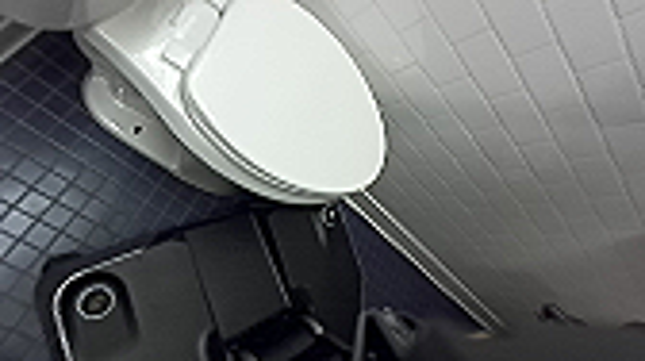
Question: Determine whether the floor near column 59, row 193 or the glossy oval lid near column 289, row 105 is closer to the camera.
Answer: The glossy oval lid.

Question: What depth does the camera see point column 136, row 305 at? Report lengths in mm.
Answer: 596 mm.

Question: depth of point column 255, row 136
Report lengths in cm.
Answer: 58.6 cm.

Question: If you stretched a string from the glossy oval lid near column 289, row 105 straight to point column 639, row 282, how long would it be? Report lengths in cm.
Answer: 118.4 cm.

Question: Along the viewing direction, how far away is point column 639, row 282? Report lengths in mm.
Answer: 1032 mm.

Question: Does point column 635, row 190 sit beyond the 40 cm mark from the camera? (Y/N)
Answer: Y.

